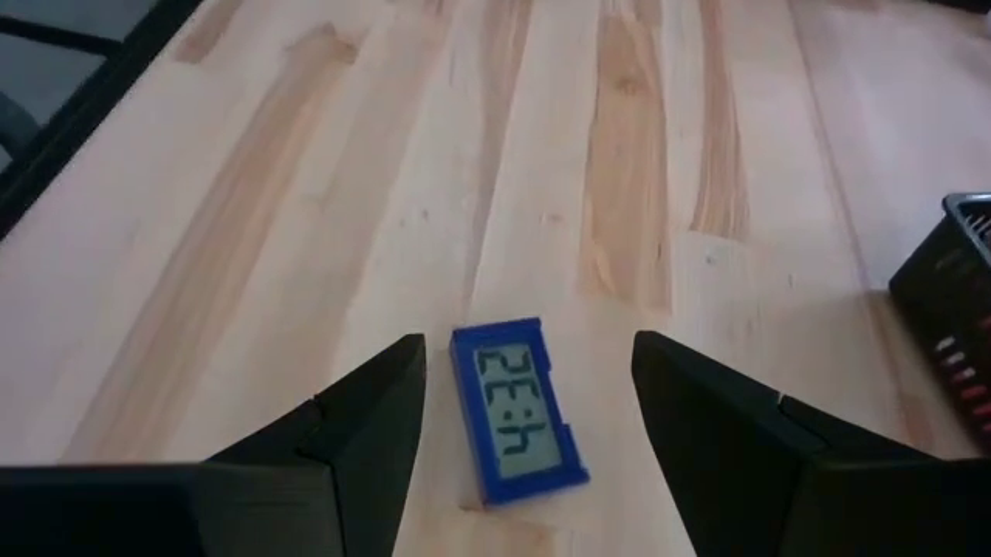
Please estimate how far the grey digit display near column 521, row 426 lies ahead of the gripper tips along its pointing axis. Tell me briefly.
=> Something like 2.0 inches.
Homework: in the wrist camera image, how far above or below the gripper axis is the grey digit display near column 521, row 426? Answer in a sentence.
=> It's 2.1 inches down.
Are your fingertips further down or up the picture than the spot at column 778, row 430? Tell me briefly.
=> The fingertips are further up in the picture.
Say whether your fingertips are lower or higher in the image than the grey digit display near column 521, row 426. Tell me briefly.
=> The fingertips are higher in the image.
